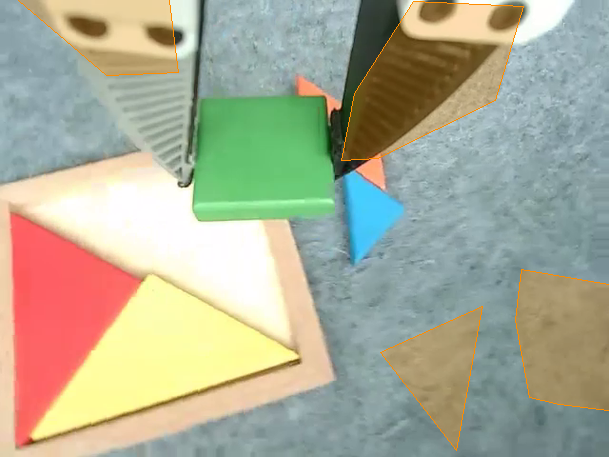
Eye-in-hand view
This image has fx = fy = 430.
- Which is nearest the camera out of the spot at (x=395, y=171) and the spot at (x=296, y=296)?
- the spot at (x=296, y=296)
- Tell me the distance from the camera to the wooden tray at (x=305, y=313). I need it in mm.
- 167 mm
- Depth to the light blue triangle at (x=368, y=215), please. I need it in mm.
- 185 mm
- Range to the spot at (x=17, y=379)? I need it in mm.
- 154 mm
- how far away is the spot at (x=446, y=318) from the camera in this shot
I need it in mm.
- 177 mm
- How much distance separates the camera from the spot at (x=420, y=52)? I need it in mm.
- 83 mm
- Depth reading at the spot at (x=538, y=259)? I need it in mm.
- 188 mm
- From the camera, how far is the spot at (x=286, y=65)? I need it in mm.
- 228 mm
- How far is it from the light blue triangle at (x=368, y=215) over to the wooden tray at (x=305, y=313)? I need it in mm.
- 50 mm
